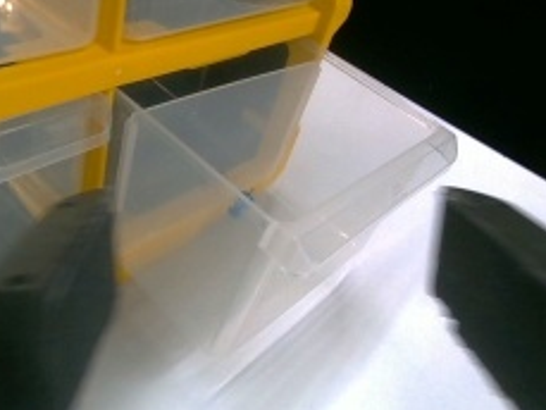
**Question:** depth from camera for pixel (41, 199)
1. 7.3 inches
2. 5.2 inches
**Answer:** 1

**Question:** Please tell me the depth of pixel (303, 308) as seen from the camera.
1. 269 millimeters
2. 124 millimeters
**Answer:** 1

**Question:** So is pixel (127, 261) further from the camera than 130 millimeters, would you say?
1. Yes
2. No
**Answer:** 1

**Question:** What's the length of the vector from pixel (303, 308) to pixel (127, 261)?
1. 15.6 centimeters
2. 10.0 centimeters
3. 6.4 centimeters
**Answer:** 2

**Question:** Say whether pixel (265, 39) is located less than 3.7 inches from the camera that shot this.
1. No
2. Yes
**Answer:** 1

